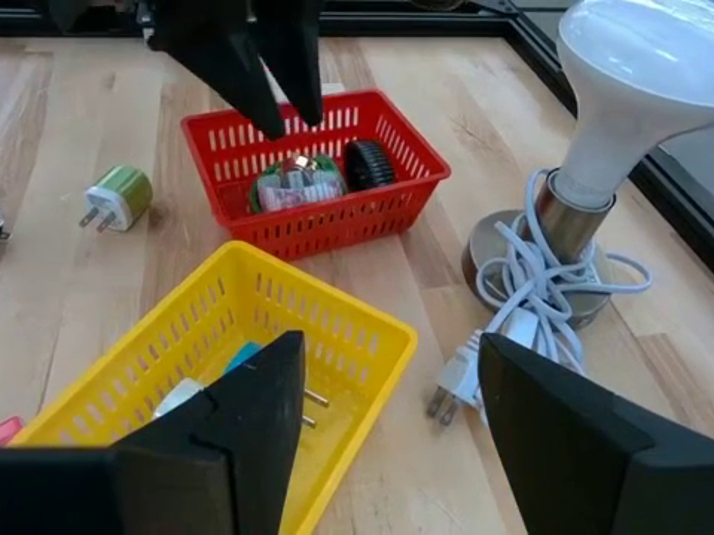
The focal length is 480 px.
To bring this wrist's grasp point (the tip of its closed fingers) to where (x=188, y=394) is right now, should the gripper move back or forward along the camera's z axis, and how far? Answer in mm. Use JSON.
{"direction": "forward", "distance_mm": 116}

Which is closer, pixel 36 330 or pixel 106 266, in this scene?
pixel 36 330

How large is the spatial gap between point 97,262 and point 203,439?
0.291 m

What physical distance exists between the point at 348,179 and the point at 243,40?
0.473 ft

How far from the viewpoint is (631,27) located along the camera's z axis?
212 mm

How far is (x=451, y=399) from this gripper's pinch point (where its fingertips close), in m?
0.165

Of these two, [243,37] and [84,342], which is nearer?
[243,37]

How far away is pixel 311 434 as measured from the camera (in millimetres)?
247

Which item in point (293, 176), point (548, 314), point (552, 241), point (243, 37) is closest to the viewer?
point (243, 37)

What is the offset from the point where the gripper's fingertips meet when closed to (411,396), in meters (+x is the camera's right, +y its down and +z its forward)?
(0.022, 0.052, 0.161)

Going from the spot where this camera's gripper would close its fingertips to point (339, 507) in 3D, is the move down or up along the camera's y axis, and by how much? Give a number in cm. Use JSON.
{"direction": "down", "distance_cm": 9.5}

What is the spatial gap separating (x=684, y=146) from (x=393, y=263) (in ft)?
8.341

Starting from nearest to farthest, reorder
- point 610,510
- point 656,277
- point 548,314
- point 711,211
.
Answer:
point 610,510 < point 548,314 < point 656,277 < point 711,211

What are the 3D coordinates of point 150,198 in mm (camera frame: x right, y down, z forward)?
(-147, -49, 342)

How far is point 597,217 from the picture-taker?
0.277 m

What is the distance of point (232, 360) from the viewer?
24.7 cm

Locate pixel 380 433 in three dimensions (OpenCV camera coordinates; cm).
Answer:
(1.2, 8.7, 25.4)

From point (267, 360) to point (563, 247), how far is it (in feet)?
0.822

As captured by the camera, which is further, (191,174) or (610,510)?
(191,174)

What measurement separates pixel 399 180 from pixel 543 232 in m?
0.114

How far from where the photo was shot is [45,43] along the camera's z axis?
0.487m

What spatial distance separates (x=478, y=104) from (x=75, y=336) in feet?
1.357

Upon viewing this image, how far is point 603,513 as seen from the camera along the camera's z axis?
6.3 cm

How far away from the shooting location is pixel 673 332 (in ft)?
1.057

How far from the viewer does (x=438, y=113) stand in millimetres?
474

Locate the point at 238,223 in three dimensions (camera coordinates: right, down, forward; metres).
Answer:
(-0.066, -0.024, 0.269)

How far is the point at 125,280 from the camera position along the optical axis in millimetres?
301
